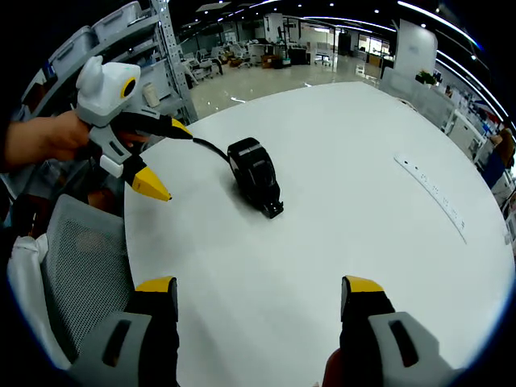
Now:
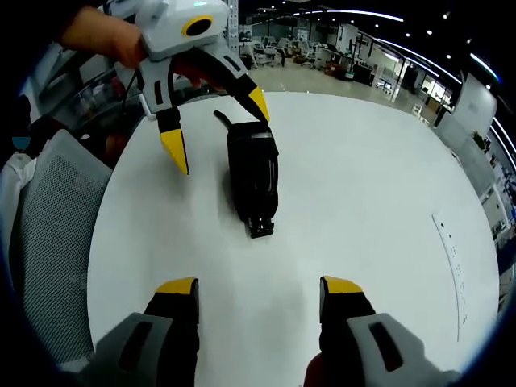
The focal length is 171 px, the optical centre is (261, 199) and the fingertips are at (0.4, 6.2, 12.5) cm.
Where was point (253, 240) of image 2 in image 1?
[272, 219]
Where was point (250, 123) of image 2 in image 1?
[244, 140]
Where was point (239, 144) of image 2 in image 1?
[244, 157]
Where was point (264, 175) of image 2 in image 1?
[265, 173]
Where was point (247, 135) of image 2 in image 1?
[245, 149]
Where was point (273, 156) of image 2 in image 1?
[268, 158]
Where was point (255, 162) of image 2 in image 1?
[256, 166]
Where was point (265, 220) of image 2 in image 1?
[275, 203]
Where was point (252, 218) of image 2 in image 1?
[266, 205]
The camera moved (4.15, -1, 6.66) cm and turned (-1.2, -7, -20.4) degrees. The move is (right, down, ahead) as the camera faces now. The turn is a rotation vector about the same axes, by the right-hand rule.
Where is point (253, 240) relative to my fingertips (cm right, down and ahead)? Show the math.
Same point in image 1: (272, 219)
Lens distortion: small
Corrected for the turn = (272, 219) rotated by (1.2, 7, 20.4) degrees = (286, 222)
Parallax in x = 286 - 253 = 33 px
Pixels from centre = 286 - 261 = 25 px
Depth = (focal length × move right - pixels from centre × move ahead) / parallax = (171 × 4.15 - 25 × 6.66) / 33 = (709.65 - 166.5) / 33 = 543.15 / 33 = 16.5 cm
Right of the camera = (x - centre x) × depth / focal length = (253 - 261) × 16.5 / 171 = -0.8 cm
Down from the camera = (y - centre y) × depth / focal length = (240 - 199) × 16.5 / 171 = 4.0 cm
From the fingertips = (right, down, depth) - fingertips = (-0.8, 4.0, 16.5) - (0.4, 6.2, 12.5) = (-1.2, -2.2, 4.0) cm
If I closed now, would that point be between the fingertips? no
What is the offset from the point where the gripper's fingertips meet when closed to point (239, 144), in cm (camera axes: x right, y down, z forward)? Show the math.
Same point in image 1: (244, 157)
Lens distortion: small
Corrected for the turn = (244, 157) rotated by (1.2, 7, 20.4) degrees = (281, 154)
Parallax in x = 281 - 239 = 42 px
Pixels from centre = 281 - 261 = 20 px
Depth = (focal length × move right - pixels from centre × move ahead) / parallax = (171 × 4.15 - 20 × 6.66) / 42 = (709.65 - 133.2) / 42 = 576.45 / 42 = 13.7 cm
Right of the camera ≈ -1.8 cm
Down from the camera ≈ -4.6 cm
From the fingertips = (right, down, depth) - fingertips = (-1.8, -4.6, 13.7) - (0.4, 6.2, 12.5) = (-2.2, -10.8, 1.2) cm
If I closed now, would that point be between the fingertips? no
